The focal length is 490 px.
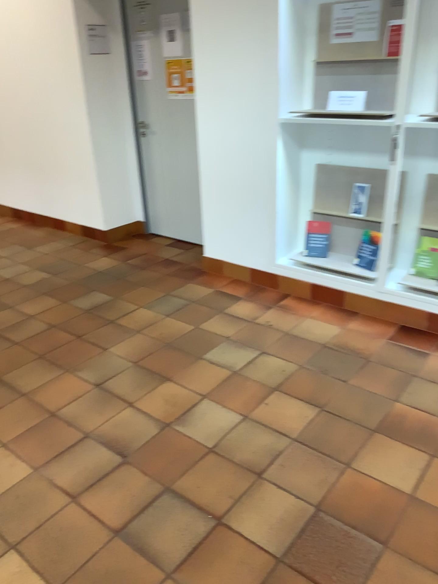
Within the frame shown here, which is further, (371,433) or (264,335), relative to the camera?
(264,335)

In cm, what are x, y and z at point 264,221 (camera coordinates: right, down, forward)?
(33, -45, 341)

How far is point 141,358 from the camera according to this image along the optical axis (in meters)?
2.71

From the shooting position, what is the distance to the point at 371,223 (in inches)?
125

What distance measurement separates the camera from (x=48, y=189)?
462cm

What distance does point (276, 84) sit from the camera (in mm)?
3039

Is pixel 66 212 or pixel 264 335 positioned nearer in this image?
pixel 264 335

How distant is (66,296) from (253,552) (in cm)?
236

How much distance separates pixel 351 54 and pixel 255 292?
63.3 inches

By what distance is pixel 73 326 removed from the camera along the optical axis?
10.1 feet

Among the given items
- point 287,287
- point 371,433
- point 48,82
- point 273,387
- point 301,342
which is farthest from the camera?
point 48,82

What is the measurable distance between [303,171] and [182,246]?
1412 mm

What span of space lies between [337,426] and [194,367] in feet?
2.71

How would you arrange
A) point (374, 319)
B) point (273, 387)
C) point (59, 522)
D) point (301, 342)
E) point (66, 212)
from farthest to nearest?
point (66, 212)
point (374, 319)
point (301, 342)
point (273, 387)
point (59, 522)

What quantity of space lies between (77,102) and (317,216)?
7.30ft

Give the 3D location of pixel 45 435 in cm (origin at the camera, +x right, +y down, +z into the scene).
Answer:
(-76, 66, 214)

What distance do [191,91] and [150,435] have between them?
8.84ft

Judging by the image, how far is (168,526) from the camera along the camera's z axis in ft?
5.55

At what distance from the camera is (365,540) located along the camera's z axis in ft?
5.32

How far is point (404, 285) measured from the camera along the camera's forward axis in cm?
304

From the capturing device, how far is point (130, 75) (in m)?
4.09

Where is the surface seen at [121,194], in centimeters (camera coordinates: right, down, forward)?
(-91, -86, 456)

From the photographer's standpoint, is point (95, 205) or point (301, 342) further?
point (95, 205)
